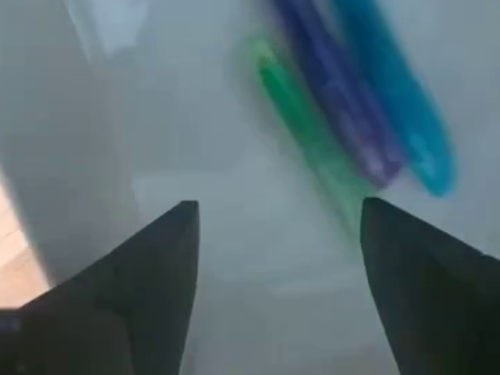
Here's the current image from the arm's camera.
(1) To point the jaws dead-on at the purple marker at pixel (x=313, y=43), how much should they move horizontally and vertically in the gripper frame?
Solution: The gripper should go 0.009 metres to the right and 0.039 metres up.
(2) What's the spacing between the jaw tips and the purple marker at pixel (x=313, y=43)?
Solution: Distance is 0.047 metres.
